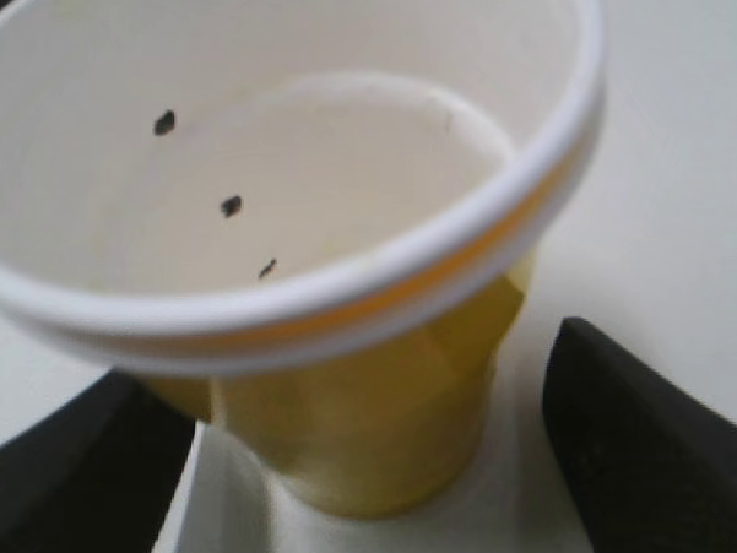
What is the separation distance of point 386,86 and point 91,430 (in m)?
0.065

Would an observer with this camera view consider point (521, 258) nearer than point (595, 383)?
No

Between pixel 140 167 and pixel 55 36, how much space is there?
0.021 metres

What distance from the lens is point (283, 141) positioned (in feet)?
0.327

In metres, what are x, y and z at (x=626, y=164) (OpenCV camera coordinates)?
(0.062, -0.027, 0.144)

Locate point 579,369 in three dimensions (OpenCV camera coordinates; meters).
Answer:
(0.037, 0.016, 0.107)

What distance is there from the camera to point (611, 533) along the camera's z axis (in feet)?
0.323

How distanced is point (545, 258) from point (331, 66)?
6.6cm

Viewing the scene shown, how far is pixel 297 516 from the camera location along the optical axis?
0.110 metres

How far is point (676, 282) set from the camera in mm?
124

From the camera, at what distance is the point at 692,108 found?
0.150 meters

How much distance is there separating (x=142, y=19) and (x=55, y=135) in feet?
0.066

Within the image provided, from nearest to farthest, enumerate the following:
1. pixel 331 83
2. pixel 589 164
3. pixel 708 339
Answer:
pixel 331 83 < pixel 708 339 < pixel 589 164

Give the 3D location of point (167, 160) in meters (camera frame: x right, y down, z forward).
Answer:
(-0.031, -0.018, 0.092)

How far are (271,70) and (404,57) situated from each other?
2.1cm

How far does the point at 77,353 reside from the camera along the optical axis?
139 millimetres

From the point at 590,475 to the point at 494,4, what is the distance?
0.255 feet

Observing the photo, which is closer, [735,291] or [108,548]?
[108,548]

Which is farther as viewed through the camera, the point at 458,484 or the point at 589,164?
the point at 589,164

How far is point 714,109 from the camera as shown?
0.149 meters

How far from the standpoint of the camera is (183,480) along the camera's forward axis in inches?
4.64

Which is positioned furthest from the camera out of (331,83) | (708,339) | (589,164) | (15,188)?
(589,164)

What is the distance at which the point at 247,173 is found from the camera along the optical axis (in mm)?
101
